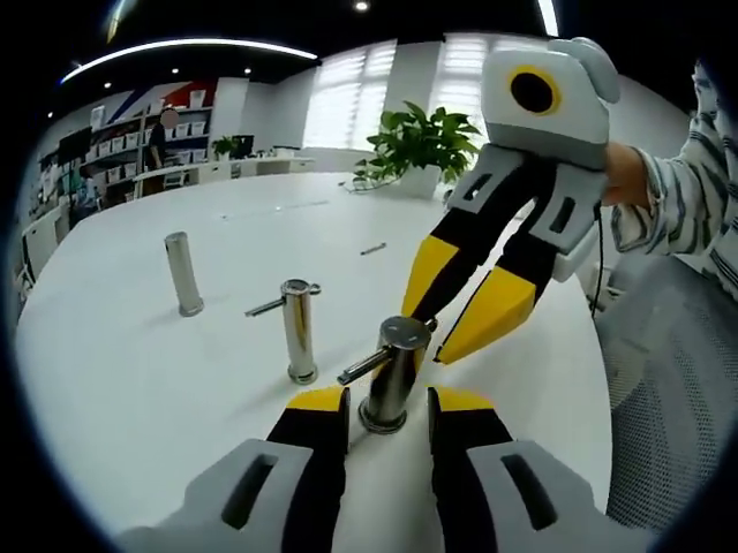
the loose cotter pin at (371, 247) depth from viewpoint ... 33 cm
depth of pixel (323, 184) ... 78 cm
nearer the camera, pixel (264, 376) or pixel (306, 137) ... pixel (264, 376)
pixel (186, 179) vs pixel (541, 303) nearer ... pixel (541, 303)
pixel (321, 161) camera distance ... 342 cm
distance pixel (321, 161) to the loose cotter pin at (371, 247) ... 372 cm
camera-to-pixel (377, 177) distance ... 68 cm
